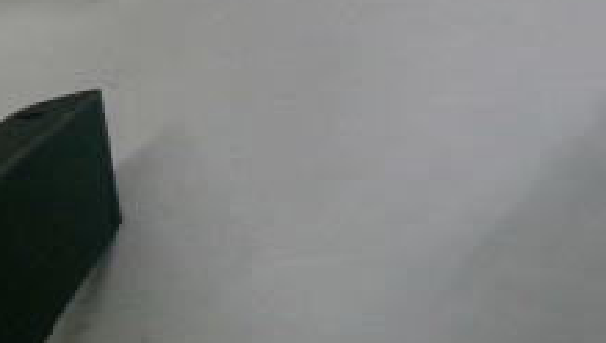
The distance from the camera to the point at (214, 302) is 10 cm.
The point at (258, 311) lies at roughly 10 cm from the camera.
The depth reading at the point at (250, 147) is 11 cm.
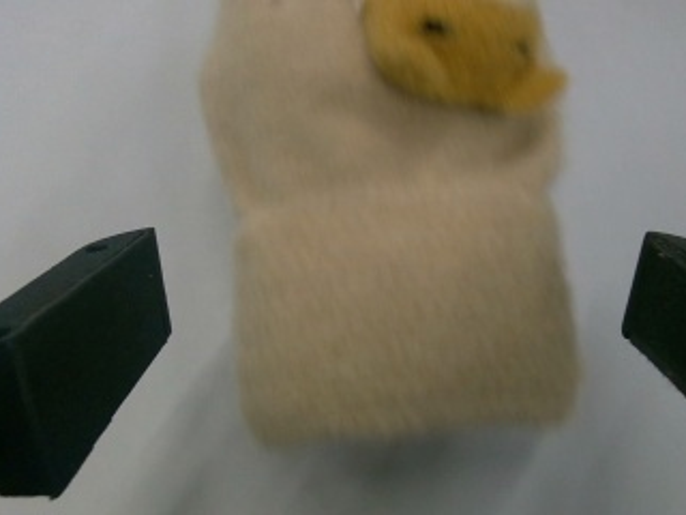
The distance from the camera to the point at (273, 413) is 10 cm.
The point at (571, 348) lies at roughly 10 cm from the camera.
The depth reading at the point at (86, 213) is 14 cm.
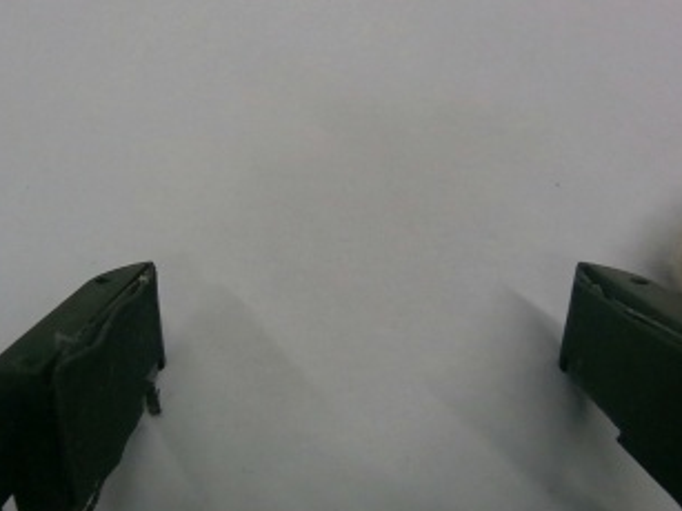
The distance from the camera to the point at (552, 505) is 9 cm.
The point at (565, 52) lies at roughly 15 cm from the camera.
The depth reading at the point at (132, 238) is 11 cm.
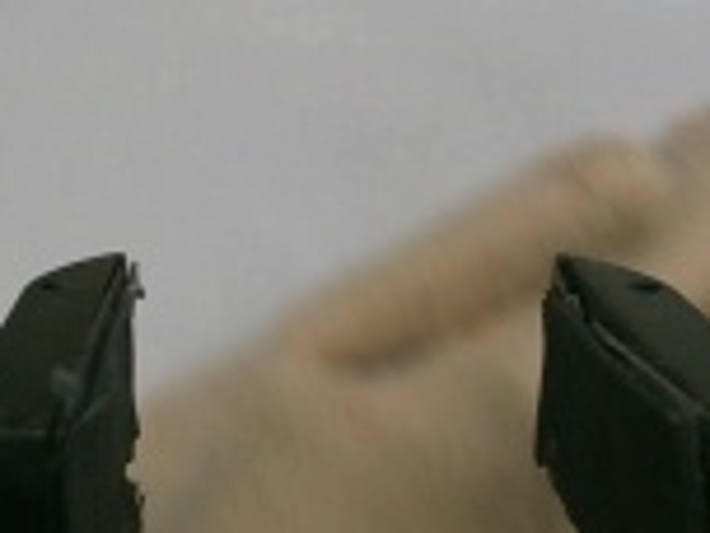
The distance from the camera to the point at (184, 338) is 16 cm.
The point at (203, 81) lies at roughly 19 cm from the camera.
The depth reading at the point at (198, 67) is 19 cm.
